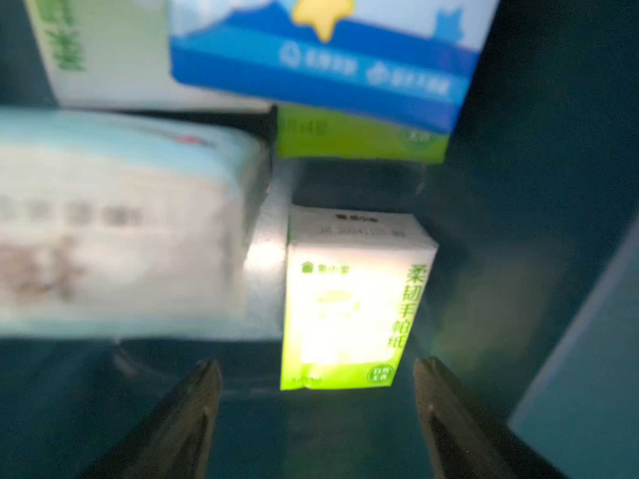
Q1. Seen from the camera, which is farther off, the spot at [236, 409] or the spot at [38, 425]?
A1. the spot at [236, 409]

Q2. Seen from the camera, which is farther off, the spot at [567, 228] or the spot at [217, 389]?
A2. the spot at [217, 389]

Q3. Seen from the camera, which is farther off, the spot at [512, 182] or the spot at [255, 347]?
A3. the spot at [255, 347]

Q4. Estimate, in the real 3D scene, the distance from the spot at [410, 34] to the spot at [512, 182]. (in cm)
A4. ~5.6 cm

Q5. The spot at [38, 425] and the spot at [255, 347]: distance in cm?
A5. ~8.1 cm

Q6. Is the spot at [410, 34] out past 2.2 cm from the camera?
A6. yes

